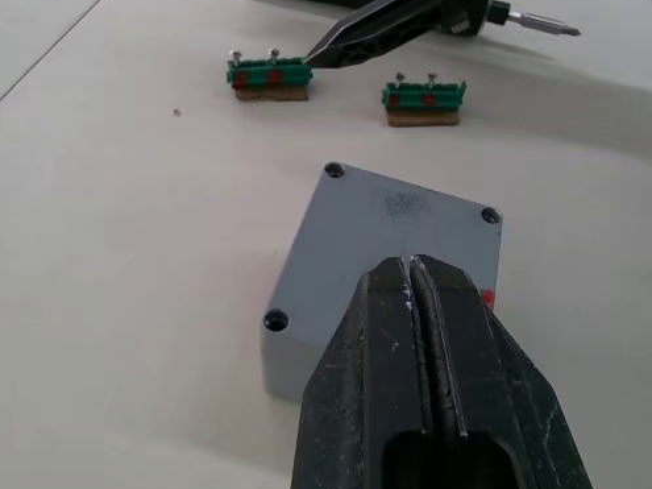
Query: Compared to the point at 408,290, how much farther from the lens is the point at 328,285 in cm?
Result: 8.7
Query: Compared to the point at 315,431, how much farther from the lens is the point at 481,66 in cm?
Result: 25.8
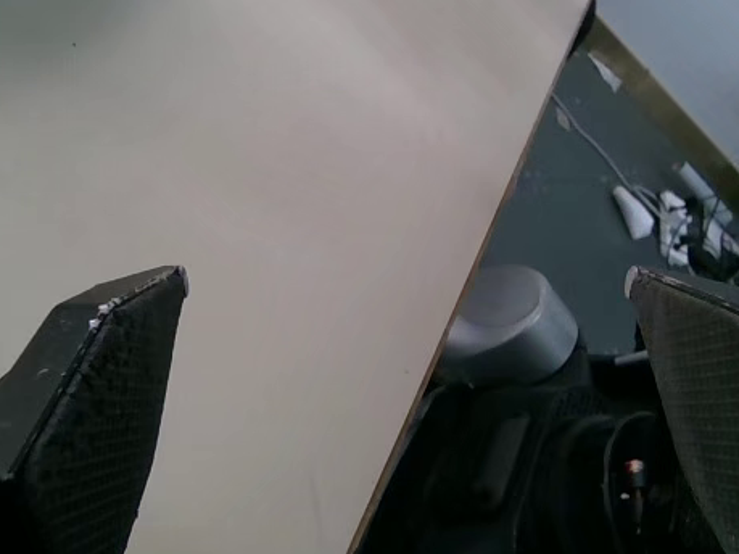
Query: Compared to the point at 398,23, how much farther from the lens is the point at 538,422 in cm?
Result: 6.5
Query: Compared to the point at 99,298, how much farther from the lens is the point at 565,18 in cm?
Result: 27.1
